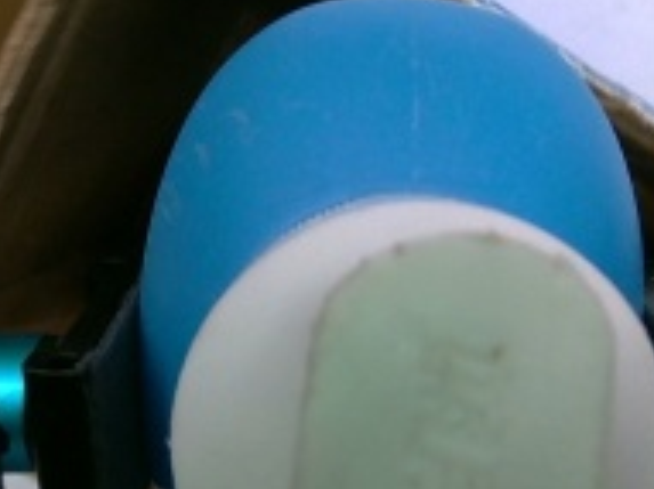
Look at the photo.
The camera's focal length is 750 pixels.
Distance of the white cap at <422, 439> from the lens? Answer: About 61 mm from the camera.
For this image, determine the depth of pixel <118, 169>. Answer: Depth: 195 mm.
Between the white cap at <422, 439> and pixel <25, 94>, what's the distance? Answer: 87 mm
dist pixel <169, 76> to pixel <142, 336>? Answer: roughly 127 mm
Which is closer: pixel <501, 466>, pixel <114, 312>? Answer: It's pixel <501, 466>.
does the camera sit more than 70 mm from pixel <80, 155> Answer: Yes.
Tell me how far into the scene pixel <169, 76> sits, measured from the camera. Answer: Close to 200 mm.
What distance is pixel <142, 336> from the camera at? Answer: I'd estimate 87 mm.
